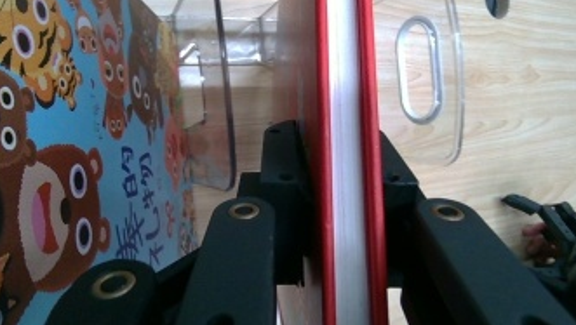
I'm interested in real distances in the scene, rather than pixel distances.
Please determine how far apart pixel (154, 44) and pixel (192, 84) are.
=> 9.0cm
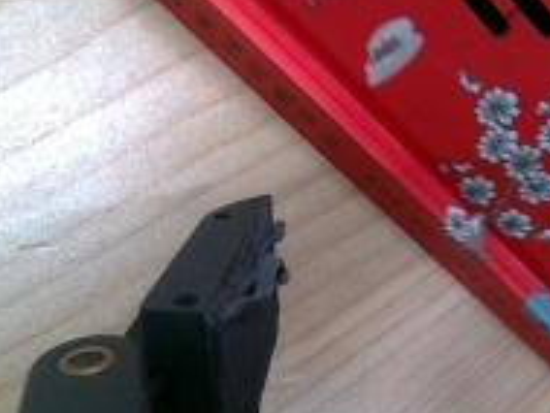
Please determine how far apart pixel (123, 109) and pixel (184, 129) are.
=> 1.0cm
